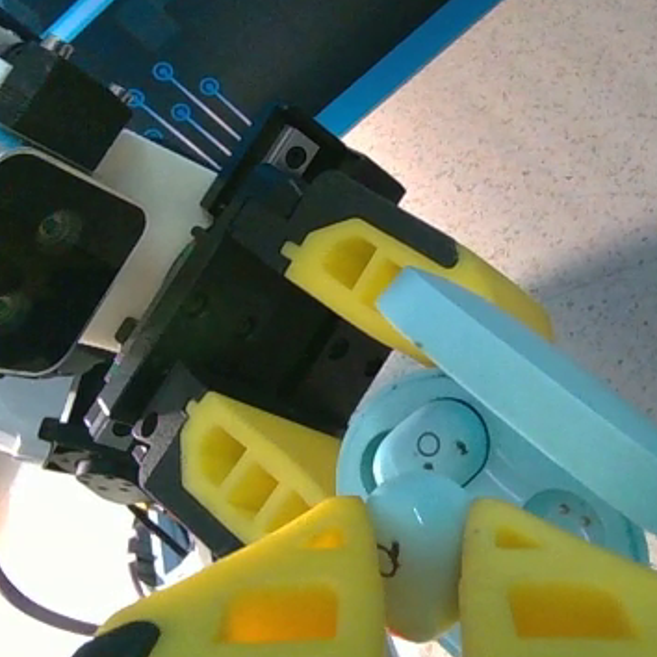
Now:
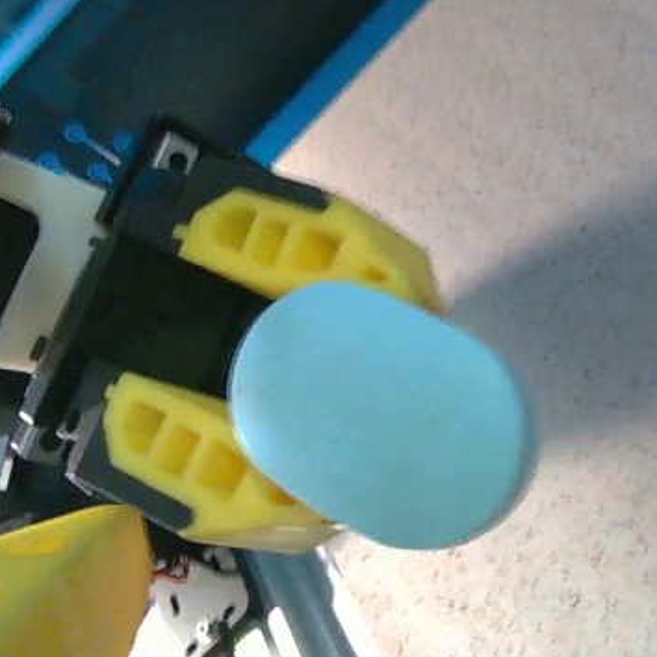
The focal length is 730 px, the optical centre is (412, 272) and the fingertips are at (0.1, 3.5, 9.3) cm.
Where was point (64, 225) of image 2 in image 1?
[168, 210]
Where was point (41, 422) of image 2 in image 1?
[117, 415]
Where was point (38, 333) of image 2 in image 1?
[126, 314]
